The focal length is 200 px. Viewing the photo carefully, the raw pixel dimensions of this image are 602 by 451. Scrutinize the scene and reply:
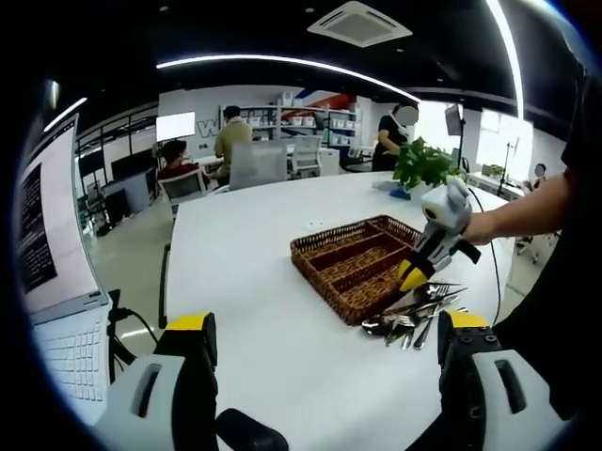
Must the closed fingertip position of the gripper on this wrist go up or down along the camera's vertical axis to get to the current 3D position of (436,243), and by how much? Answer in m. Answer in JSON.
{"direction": "up", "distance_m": 0.028}

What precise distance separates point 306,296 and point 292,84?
6433 mm

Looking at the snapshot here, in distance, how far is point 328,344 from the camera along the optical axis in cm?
28.7

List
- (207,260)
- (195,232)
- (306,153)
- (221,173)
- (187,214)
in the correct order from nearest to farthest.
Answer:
(207,260)
(195,232)
(187,214)
(221,173)
(306,153)

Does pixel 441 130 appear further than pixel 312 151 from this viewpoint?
Yes

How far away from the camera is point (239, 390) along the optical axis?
196 mm

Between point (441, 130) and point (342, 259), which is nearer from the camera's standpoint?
point (342, 259)

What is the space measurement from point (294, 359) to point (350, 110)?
7.303 m

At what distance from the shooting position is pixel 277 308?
35.2cm

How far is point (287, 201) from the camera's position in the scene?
0.868 m

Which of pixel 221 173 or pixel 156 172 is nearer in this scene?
pixel 221 173

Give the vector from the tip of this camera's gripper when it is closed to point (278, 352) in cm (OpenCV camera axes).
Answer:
(-6.1, 14.5, 14.2)

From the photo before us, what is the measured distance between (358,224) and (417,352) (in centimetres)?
41.0

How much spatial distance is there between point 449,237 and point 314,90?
6.800 metres

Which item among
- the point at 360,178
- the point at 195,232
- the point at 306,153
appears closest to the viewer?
the point at 195,232

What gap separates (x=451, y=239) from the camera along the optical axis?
0.860ft

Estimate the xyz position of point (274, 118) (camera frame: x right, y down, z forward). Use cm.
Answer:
(-138.4, -342.7, 529.5)

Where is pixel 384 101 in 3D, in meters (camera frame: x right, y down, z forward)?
(2.354, -4.632, 5.777)

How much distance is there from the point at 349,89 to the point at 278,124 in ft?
8.879

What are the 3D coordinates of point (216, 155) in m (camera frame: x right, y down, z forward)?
(-1.319, -0.961, 2.176)

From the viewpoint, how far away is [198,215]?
712 millimetres

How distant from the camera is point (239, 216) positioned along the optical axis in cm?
70.9

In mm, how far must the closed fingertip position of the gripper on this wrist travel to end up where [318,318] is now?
241

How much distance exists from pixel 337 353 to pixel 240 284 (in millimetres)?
253

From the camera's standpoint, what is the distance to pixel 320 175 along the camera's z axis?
136.38 inches

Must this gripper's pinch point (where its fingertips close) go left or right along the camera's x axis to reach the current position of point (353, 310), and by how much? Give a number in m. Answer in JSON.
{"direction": "right", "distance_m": 0.060}

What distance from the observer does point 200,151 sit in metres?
4.501
